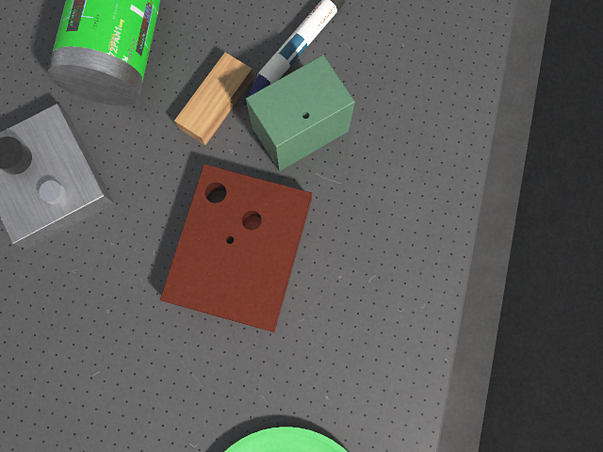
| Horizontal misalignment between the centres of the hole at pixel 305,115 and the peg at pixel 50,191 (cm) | 20.1 |
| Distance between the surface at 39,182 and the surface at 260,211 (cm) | 17.4 |
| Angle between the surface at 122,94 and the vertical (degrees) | 0 |
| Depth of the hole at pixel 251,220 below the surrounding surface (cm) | 1.8 |
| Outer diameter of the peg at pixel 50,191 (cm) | 1.7 |
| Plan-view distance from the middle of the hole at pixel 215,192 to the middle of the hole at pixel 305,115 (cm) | 8.5 |
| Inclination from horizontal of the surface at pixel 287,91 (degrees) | 0 |
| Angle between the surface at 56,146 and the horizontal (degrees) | 0 |
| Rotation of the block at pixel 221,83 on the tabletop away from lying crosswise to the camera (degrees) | 57 |
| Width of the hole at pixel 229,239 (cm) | 0.6 |
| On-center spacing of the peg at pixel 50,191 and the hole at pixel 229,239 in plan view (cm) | 14.1 |
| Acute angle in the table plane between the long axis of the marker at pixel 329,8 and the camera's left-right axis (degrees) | 52 |
